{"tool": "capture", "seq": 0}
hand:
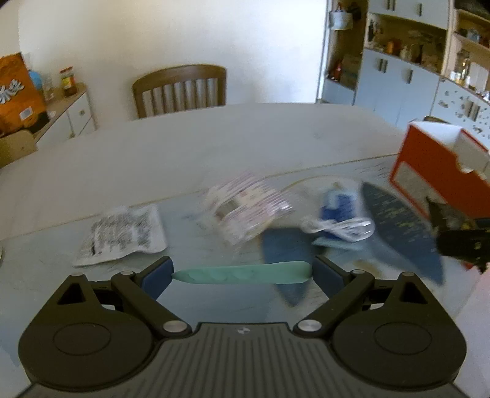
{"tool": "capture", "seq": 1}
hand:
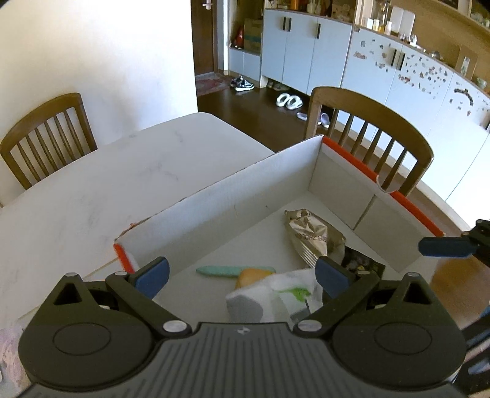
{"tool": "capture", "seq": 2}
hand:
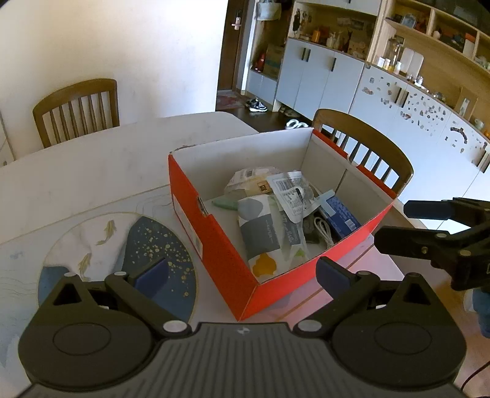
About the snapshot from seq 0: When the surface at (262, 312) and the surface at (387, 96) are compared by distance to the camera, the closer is the surface at (262, 312).
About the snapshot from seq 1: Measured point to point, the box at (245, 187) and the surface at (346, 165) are 0.13m apart.
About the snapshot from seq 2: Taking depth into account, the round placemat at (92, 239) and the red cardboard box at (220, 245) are 0.23m apart.
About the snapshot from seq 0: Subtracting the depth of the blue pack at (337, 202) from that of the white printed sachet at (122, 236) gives -0.05m.
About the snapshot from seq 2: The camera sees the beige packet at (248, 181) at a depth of 0.33m.
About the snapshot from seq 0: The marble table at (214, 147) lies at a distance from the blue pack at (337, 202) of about 0.22m.
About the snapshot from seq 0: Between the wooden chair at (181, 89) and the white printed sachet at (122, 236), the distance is 0.96m.
